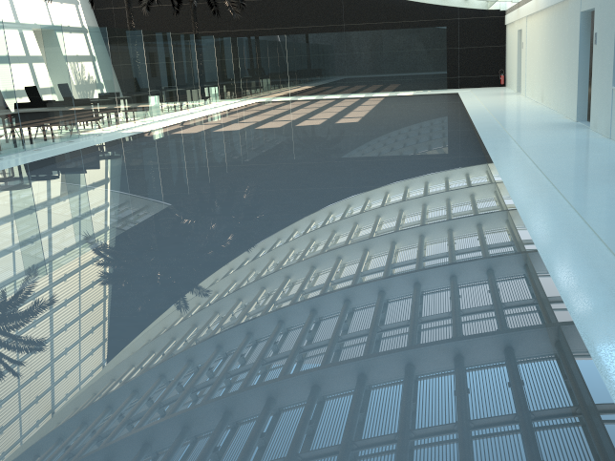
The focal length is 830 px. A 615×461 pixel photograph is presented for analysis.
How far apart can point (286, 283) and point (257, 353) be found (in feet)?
5.20

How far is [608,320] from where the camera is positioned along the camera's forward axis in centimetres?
499

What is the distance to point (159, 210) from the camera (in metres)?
10.2

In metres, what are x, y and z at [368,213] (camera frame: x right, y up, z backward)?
(0.67, 0.18, -9.19)

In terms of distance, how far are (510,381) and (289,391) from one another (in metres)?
1.14

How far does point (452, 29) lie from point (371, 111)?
13.5 meters

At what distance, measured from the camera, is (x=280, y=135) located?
19856 millimetres

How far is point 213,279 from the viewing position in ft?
22.0

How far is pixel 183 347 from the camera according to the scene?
16.6 feet

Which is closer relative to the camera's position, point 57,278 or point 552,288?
point 552,288

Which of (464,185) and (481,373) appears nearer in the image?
(481,373)

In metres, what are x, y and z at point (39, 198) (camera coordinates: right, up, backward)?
(-3.65, 0.41, -11.84)

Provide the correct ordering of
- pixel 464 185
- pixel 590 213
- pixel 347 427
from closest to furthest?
1. pixel 347 427
2. pixel 590 213
3. pixel 464 185

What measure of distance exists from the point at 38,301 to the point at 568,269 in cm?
401

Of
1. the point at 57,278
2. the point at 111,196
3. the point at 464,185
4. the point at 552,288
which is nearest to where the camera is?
the point at 552,288

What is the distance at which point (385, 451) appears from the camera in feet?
11.4

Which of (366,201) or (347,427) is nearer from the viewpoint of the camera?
(347,427)

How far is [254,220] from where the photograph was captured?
9.15m

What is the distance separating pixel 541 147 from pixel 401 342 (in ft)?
32.7

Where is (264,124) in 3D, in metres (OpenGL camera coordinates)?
(-1.16, 2.85, -23.50)

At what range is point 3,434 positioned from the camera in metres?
3.97

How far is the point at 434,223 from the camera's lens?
8388mm

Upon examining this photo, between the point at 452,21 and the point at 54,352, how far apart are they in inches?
1402
